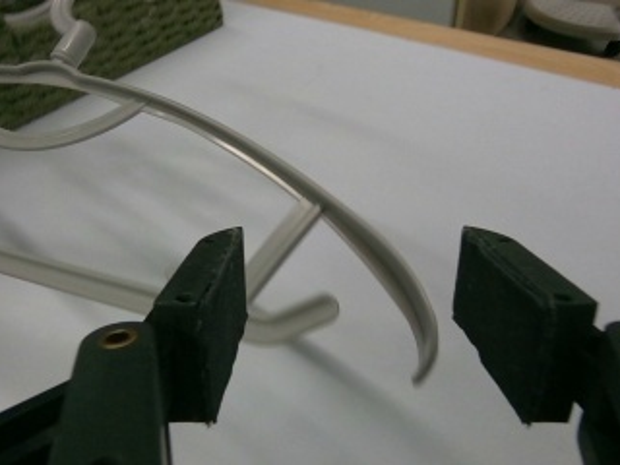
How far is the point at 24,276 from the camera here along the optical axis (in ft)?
0.88

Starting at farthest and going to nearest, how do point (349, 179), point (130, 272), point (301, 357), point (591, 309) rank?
1. point (349, 179)
2. point (130, 272)
3. point (301, 357)
4. point (591, 309)

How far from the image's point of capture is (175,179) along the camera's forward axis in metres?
0.32

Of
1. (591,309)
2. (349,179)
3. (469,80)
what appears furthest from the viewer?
(469,80)

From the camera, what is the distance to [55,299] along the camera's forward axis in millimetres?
254

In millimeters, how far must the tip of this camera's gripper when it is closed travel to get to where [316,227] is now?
163

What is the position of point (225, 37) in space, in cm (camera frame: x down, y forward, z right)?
(-23.1, 49.8, -10.0)

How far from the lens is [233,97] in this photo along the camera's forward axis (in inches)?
15.75

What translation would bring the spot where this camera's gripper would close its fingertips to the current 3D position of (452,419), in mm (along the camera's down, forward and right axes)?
(77, 75, 54)

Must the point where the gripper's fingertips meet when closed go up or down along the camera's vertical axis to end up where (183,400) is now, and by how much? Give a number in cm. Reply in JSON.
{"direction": "down", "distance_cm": 2.2}

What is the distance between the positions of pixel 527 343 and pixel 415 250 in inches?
7.18

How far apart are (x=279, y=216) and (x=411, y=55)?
253 millimetres

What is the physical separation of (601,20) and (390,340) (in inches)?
72.80

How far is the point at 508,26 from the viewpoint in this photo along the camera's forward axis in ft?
5.81

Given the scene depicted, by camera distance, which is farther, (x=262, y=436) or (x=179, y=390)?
(x=262, y=436)

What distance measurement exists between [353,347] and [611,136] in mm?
260

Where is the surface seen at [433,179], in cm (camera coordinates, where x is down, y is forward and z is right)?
(-3.8, 29.6, 8.7)

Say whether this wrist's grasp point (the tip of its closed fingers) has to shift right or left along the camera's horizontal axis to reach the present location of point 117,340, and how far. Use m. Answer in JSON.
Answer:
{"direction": "left", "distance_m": 0.041}

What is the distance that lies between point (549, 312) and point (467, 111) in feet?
1.04

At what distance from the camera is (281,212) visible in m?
0.29

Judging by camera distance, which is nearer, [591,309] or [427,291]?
[591,309]

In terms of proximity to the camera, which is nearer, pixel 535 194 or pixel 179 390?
pixel 179 390

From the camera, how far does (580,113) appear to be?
0.33 m

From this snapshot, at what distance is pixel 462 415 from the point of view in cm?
18.8

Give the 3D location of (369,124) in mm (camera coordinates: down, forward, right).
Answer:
(-89, 348, 49)

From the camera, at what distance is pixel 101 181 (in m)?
0.33

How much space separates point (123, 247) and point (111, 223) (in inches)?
1.09
